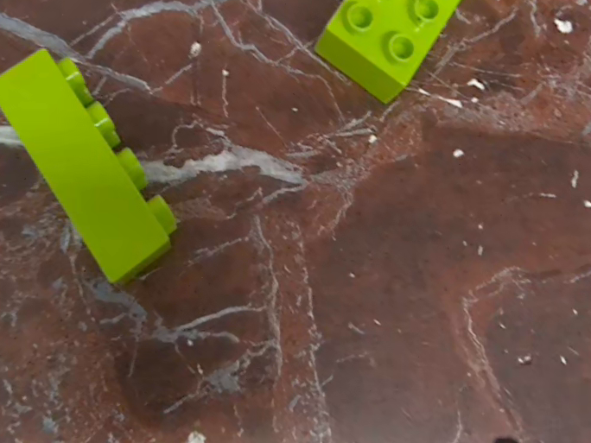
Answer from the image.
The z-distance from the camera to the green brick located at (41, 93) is 16.6 centimetres.
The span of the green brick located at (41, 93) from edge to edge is 2.2 centimetres.
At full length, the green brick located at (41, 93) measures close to 6.5 centimetres.
